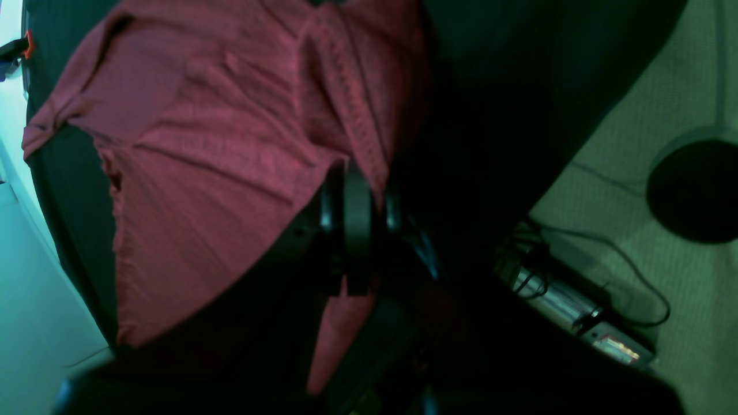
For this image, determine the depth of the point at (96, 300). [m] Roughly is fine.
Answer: 0.61 m.
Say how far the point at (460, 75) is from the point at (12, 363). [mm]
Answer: 1002 mm.
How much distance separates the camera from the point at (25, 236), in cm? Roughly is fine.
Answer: 76 cm.
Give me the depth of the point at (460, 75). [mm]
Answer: 127 mm.
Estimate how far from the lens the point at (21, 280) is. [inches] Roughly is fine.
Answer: 28 in.
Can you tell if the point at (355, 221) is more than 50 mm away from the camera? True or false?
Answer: True.
